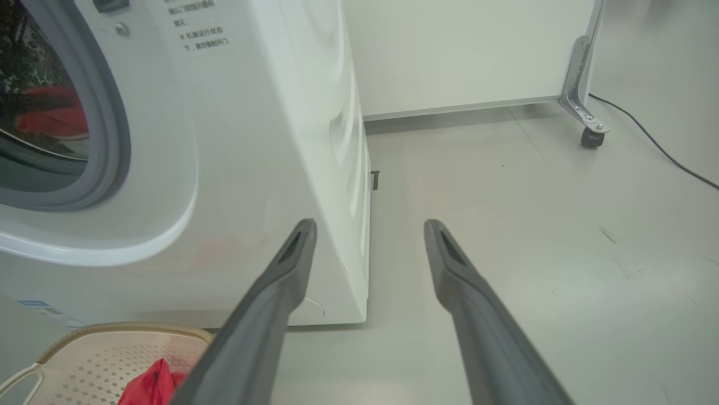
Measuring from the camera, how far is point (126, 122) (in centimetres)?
21.0

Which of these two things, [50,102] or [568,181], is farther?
[568,181]

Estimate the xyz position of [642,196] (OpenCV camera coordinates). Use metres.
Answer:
(0.568, -0.012, 0.519)

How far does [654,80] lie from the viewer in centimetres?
83.4

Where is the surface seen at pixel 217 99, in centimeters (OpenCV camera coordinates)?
(-8.9, -6.6, 17.7)

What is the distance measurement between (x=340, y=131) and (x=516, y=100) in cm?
61.6

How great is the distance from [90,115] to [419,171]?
1.964 ft

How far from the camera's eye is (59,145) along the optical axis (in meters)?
0.318

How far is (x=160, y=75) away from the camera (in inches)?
7.20

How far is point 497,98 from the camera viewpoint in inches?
28.68

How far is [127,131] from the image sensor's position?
21.4 cm

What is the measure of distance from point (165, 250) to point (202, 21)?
235mm

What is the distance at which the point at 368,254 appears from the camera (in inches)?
19.98

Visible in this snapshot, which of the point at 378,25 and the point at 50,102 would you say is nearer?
the point at 50,102

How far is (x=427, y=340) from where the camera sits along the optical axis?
39.1cm

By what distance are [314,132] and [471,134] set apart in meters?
0.657

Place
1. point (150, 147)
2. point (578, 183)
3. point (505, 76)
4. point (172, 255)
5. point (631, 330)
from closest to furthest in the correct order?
point (150, 147), point (172, 255), point (631, 330), point (578, 183), point (505, 76)
